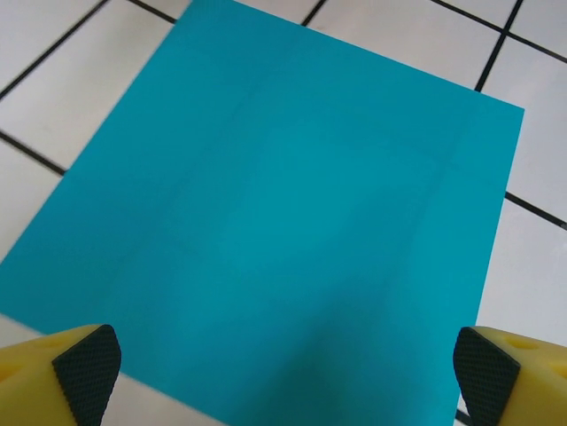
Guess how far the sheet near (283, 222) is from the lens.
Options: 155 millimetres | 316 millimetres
155 millimetres
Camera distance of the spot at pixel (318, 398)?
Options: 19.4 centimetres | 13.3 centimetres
13.3 centimetres
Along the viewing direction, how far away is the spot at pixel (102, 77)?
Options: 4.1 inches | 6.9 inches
6.9 inches
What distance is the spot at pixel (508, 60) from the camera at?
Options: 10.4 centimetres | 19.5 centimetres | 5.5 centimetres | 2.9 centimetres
19.5 centimetres
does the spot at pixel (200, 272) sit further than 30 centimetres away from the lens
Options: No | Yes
No
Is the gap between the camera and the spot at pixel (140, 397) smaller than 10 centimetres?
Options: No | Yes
No
